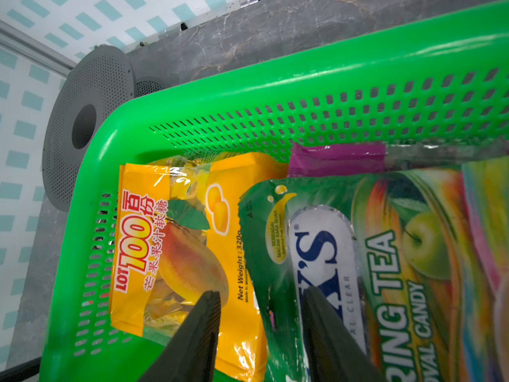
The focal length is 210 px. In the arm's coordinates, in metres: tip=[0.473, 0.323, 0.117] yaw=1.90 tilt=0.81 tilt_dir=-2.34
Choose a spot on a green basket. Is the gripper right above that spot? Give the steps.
Green basket: pixel (463, 74)
Going straight down, the gripper lands at: (278, 297)
Offset right in the picture ≈ 0.090 m
Offset up in the picture ≈ 0.093 m
Picture right, in the arm's axes = (cos(yaw), sin(yaw)) = (cos(1.90), sin(1.90)) = (-0.323, 0.946)
Picture up, in the arm's axes = (-sin(yaw), cos(yaw)) = (-0.946, -0.323)
Move = offset right × picture right + offset up × picture up = 0.090 × (-0.323, 0.946) + 0.093 × (-0.946, -0.323) = (-0.117, 0.055) m
New position = tip + move = (0.473, 0.323) + (-0.117, 0.055) = (0.356, 0.378) m
Distance to move = √((-0.117)² + 0.055²) = 0.129 m
Lined up (within 0.02 m)? 0.129 ≥ 0.02, so no
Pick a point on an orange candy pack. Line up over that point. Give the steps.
Orange candy pack: pixel (179, 253)
Going straight down, the gripper lands at: (278, 297)
Offset right in the picture ≈ -0.094 m
Offset up in the picture ≈ 0.016 m
Picture right, in the arm's axes = (cos(yaw), sin(yaw)) = (cos(1.90), sin(1.90)) = (-0.323, 0.946)
Picture up, in the arm's axes = (-sin(yaw), cos(yaw)) = (-0.946, -0.323)
Move = offset right × picture right + offset up × picture up = -0.094 × (-0.323, 0.946) + 0.016 × (-0.946, -0.323) = (0.015, -0.094) m
New position = tip + move = (0.473, 0.323) + (0.015, -0.094) = (0.488, 0.229) m
Distance to move = √(0.015² + (-0.094)²) = 0.095 m
Lined up before the move (within 0.02 m)? 0.095 ≥ 0.02, so no
